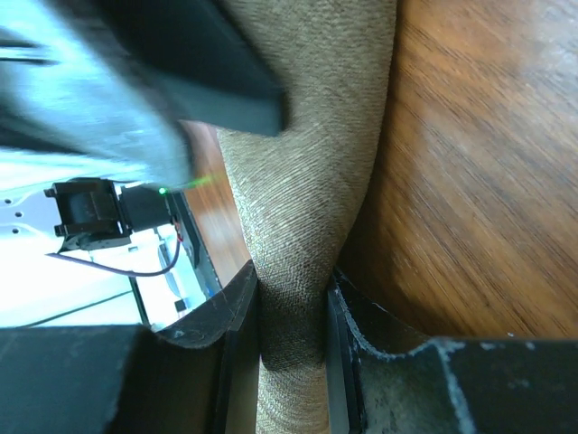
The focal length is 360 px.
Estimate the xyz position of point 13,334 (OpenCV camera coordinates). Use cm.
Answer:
(-2.7, 1.1, 3.4)

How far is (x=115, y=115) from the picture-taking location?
0.070 metres

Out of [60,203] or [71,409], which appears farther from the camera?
[60,203]

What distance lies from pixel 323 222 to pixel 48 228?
15.59 inches

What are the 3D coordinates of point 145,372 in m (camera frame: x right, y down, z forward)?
(-0.016, 0.016, 0.038)

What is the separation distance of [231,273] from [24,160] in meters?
0.266

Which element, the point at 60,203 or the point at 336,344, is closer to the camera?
the point at 336,344

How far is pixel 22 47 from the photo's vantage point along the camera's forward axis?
7.0 centimetres

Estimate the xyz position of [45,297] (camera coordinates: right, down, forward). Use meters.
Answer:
(-1.719, 0.515, 2.408)

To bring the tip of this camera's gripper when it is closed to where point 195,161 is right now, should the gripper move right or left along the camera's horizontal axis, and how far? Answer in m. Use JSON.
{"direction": "left", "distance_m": 0.019}

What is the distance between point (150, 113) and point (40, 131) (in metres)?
0.037

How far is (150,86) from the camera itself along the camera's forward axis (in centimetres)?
6.6

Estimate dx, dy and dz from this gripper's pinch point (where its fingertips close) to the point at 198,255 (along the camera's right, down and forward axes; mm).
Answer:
(-124, 24, 306)

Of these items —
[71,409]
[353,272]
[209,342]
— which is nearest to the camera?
[71,409]

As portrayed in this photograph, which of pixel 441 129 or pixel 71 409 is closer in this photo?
pixel 71 409

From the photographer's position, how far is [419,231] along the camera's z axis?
0.319 feet

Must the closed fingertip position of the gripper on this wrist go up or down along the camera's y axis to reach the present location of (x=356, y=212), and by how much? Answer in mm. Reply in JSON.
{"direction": "up", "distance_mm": 21}

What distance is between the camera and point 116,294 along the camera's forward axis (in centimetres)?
251.2

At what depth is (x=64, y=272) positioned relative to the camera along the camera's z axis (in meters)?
2.431

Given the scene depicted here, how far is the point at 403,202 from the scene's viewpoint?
0.329 feet

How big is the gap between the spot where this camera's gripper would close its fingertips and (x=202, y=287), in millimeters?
384

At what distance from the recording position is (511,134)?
0.067 meters

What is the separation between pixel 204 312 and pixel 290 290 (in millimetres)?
32

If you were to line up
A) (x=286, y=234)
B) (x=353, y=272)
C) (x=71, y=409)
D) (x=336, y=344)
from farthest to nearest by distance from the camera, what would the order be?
(x=353, y=272), (x=286, y=234), (x=336, y=344), (x=71, y=409)

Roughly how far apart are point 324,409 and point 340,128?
4.07 inches

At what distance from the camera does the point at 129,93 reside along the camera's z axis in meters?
0.066

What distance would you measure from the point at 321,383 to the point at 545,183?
98mm
